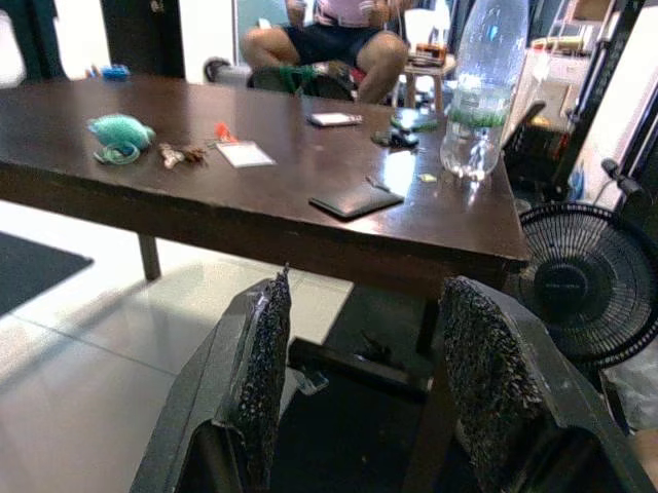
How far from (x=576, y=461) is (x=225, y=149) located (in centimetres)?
61.3

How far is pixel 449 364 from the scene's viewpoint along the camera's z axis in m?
0.104

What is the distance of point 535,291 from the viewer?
847 mm

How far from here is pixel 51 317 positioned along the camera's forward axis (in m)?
1.270

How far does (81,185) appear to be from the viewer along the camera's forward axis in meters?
0.504

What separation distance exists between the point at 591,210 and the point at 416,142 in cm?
38.2

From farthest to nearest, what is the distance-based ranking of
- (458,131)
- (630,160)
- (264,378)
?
(630,160) → (458,131) → (264,378)

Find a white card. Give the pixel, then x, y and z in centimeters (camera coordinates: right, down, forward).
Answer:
(243, 154), at (-12.3, -12.5, 60.9)

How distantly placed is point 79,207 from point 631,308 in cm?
90.8

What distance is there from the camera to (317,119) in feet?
2.682

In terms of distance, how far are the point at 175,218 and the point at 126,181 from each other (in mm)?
75

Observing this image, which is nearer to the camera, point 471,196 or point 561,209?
point 471,196

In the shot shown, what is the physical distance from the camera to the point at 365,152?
657 mm

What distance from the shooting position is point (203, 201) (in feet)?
1.506

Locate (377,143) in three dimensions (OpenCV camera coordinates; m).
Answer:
(0.083, -0.164, 0.707)

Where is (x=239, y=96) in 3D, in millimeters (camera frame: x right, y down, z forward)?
(-214, -348, 1013)

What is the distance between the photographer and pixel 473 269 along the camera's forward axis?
39.1 centimetres

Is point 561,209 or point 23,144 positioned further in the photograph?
point 561,209
